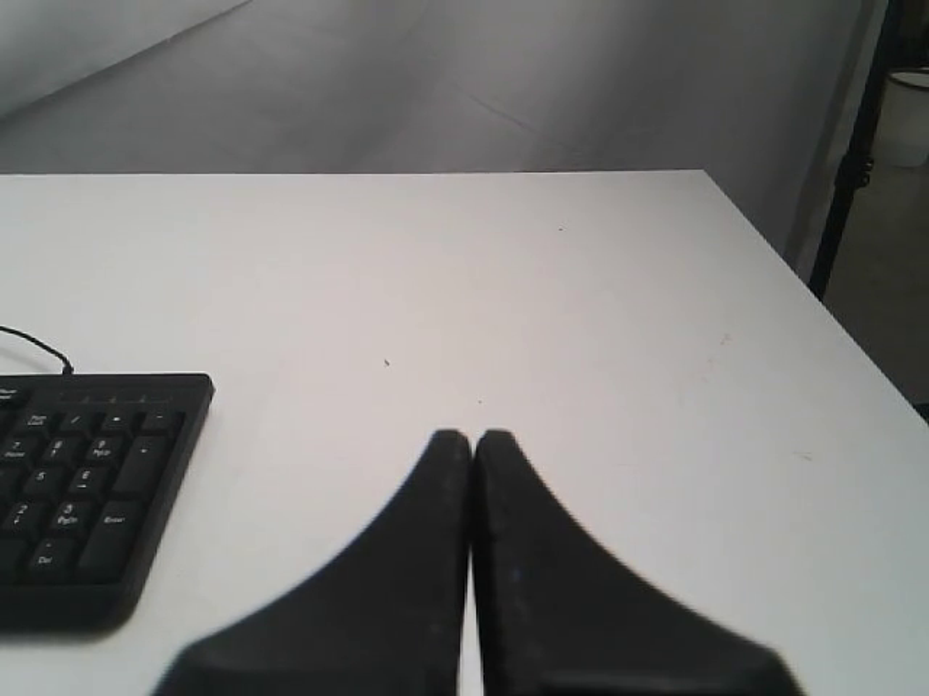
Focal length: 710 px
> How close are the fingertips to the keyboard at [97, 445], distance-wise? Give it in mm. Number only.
279
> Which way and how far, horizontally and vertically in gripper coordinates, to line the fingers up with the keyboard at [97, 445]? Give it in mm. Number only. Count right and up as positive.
(-171, -100)
